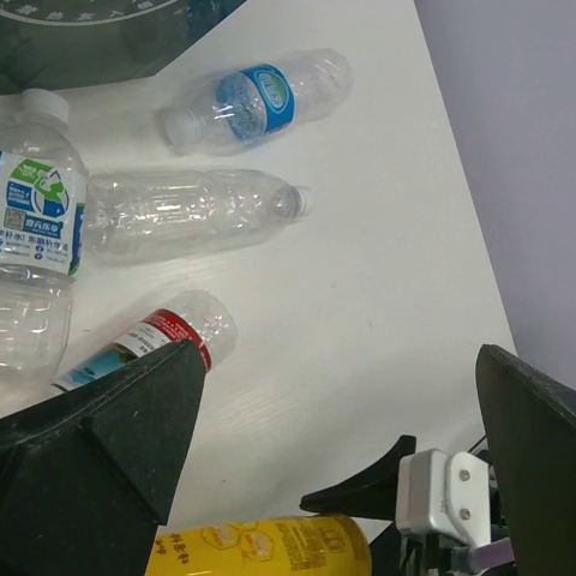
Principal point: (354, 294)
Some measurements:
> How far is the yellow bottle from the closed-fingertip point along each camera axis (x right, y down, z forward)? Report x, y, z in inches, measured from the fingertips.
-1.1, 5.7, 7.2
